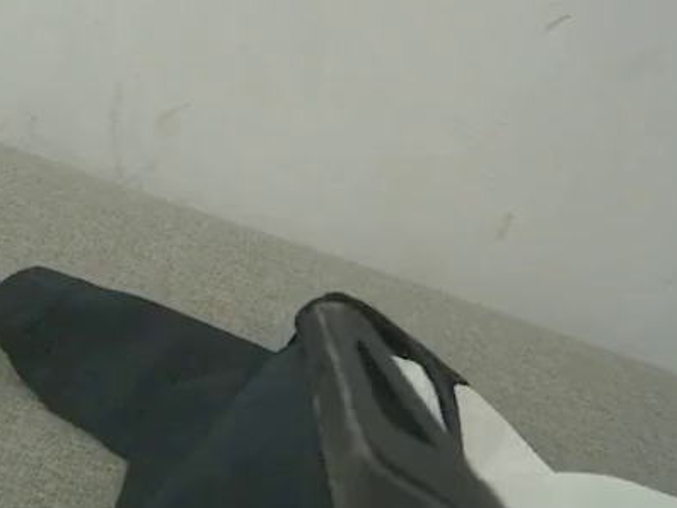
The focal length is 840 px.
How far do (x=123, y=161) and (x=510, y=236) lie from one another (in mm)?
263

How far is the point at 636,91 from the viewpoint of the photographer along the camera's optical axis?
20.61 inches

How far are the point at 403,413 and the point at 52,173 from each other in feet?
1.187

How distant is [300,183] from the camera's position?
0.569 m

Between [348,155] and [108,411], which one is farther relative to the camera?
[348,155]

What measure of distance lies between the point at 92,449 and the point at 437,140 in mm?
353

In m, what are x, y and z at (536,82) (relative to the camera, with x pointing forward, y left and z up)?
(0.524, -0.114, 0.101)

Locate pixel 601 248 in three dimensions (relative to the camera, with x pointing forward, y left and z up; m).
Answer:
(0.577, -0.164, 0.004)

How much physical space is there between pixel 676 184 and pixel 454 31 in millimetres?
165

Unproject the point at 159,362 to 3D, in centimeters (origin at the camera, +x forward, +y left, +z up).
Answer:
(27.4, 5.9, -3.6)

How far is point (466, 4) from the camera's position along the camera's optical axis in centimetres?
50.3

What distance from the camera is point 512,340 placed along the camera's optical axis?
1.378 ft

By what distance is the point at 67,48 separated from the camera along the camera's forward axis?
533 mm

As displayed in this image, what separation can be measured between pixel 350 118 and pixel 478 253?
12.6 cm

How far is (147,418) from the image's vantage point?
257mm

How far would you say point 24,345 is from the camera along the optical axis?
0.267 m

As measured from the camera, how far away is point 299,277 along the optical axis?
399mm

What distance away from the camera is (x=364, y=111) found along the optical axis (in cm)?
54.2

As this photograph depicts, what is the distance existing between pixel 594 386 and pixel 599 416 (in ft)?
0.079
